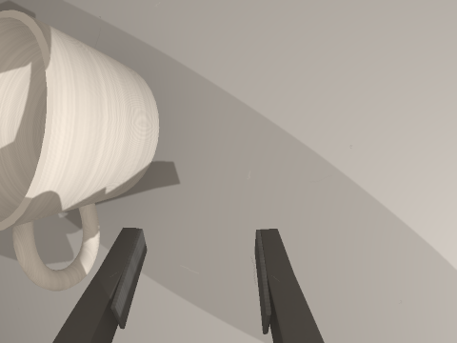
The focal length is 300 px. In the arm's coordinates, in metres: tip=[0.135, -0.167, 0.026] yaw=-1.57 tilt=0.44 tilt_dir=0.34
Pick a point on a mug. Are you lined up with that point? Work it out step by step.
Mug: at (9, 131)
Where the gripper would land: (227, 208)
Gap right in the image ≈ -0.121 m
Gap up in the image ≈ 0.046 m
Image right, in the arm's axes = (cos(yaw), sin(yaw)) = (cos(-1.57), sin(-1.57)) = (0.001, -1.000)
Image up, in the arm's axes = (-sin(yaw), cos(yaw)) = (1.000, 0.001)
Move = gap right × image right + gap up × image up = -0.121 × (0.001, -1.000) + 0.046 × (1.000, 0.001) = (0.046, 0.121) m
Goal = tip + move = (0.135, -0.167) + (0.046, 0.121) = (0.181, -0.046) m
Length of the move = √(0.046² + 0.121²) = 0.129 m
Lined up (within 0.02 m)? 0.129 ≥ 0.02, so no
